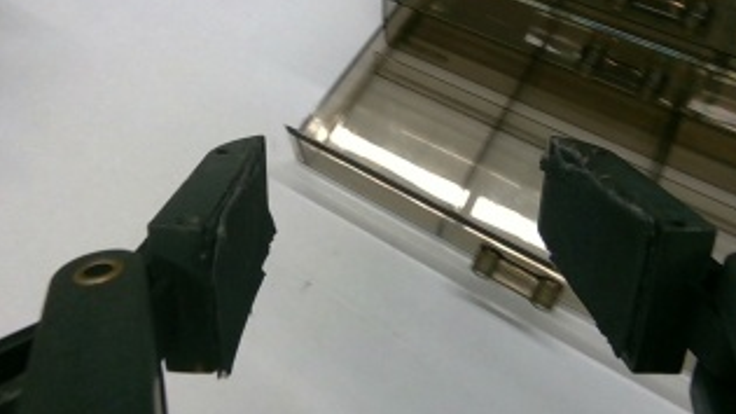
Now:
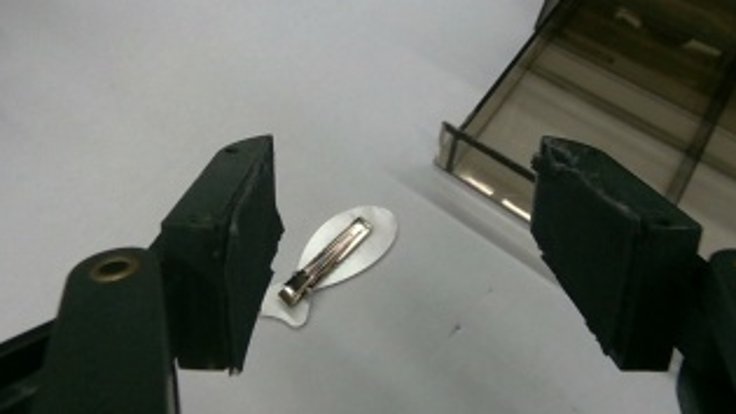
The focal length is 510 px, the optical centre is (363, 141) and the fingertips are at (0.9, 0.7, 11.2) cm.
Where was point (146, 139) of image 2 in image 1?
[65, 165]
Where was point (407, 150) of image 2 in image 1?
[275, 150]
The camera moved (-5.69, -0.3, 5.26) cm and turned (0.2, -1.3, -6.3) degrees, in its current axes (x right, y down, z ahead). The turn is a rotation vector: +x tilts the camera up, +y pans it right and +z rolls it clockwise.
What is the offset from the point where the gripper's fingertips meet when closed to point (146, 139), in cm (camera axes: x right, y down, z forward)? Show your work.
Match in image 1: (65, 165)
Lens distortion: small
Corrected for the turn = (65, 165) rotated by (-0.2, 1.3, 6.3) degrees = (79, 135)
Parallax in x = 79 - 146 = -67 px
Pixels from centre = 79 - 363 = -284 px
Depth = (focal length × move right - pixels from centre × move ahead) / parallax = (510 × (-5.69) - (-284) × 5.26) / (-67) = (-2901.9 - (-1493.84)) / (-67) = -1408.06 / (-67) = 21.0 cm
Right of the camera = (x - centre x) × depth / focal length = (146 - 363) × 21.0 / 510 = -8.9 cm
Down from the camera = (y - centre y) × depth / focal length = (139 - 141) × 21.0 / 510 = -0.1 cm
Offset = (right, down, depth) - fingertips = (-8.9, -0.1, 21.0) - (0.9, 0.7, 11.2) = (-9.8, -0.8, 9.8) cm
Between the fingers? no
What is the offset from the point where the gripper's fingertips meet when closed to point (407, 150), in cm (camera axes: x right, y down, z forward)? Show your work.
Match in image 1: (275, 150)
Lens distortion: small
Corrected for the turn = (275, 150) rotated by (-0.2, 1.3, 6.3) degrees = (286, 143)
Parallax in x = 286 - 407 = -121 px
Pixels from centre = 286 - 363 = -77 px
Depth = (focal length × move right - pixels from centre × move ahead) / parallax = (510 × (-5.69) - (-77) × 5.26) / (-121) = (-2901.9 - (-405.02)) / (-121) = -2496.88 / (-121) = 20.6 cm
Right of the camera = (x - centre x) × depth / focal length = (407 - 363) × 20.6 / 510 = 1.8 cm
Down from the camera = (y - centre y) × depth / focal length = (150 - 141) × 20.6 / 510 = 0.4 cm
Offset = (right, down, depth) - fingertips = (1.8, 0.4, 20.6) - (0.9, 0.7, 11.2) = (0.9, -0.3, 9.4) cm
Between the fingers? no
